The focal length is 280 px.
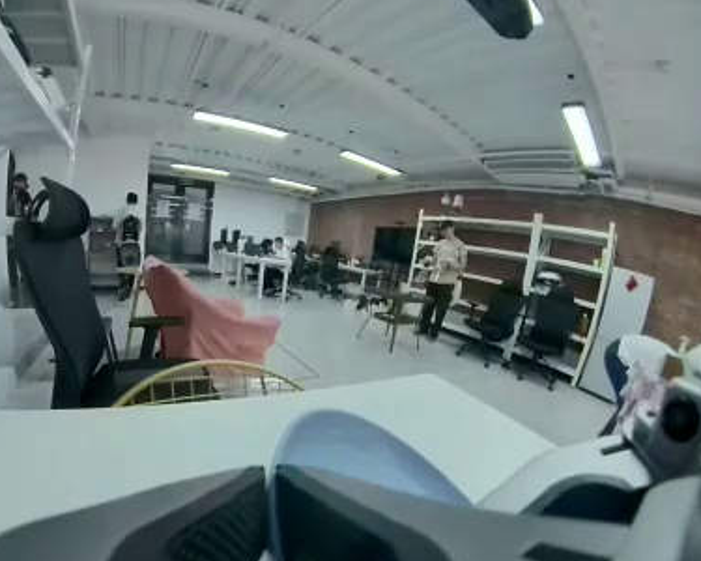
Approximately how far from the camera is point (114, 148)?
3.372 meters

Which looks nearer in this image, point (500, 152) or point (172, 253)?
point (500, 152)

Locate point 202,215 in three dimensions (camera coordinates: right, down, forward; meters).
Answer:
(-2.784, -1.351, 5.004)

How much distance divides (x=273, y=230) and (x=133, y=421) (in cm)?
571.1

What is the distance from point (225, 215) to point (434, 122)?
3.886m

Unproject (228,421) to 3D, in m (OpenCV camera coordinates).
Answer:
(-0.145, 0.175, 0.297)

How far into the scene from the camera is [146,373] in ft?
2.728

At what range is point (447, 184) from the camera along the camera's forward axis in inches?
210.82

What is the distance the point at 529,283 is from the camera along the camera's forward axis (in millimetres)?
3781

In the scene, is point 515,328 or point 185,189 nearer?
point 515,328

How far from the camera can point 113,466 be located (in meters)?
0.169

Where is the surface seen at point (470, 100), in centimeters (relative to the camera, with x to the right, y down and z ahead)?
(138.2, -198.4, 299.3)

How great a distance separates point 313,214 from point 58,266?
5.991 m

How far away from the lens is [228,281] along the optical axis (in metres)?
5.360

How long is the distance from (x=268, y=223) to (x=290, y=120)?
87.23 inches

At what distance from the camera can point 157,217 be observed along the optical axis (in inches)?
179.24

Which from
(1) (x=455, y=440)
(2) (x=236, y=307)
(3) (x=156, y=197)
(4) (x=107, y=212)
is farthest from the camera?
(3) (x=156, y=197)

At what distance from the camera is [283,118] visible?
383.6cm

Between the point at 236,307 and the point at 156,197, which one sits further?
the point at 156,197

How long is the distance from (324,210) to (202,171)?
2.670m

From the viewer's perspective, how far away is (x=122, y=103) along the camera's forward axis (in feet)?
8.826

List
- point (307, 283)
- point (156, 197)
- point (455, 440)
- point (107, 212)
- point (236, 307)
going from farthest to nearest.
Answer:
point (307, 283)
point (156, 197)
point (107, 212)
point (236, 307)
point (455, 440)

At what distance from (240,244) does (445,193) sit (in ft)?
12.930
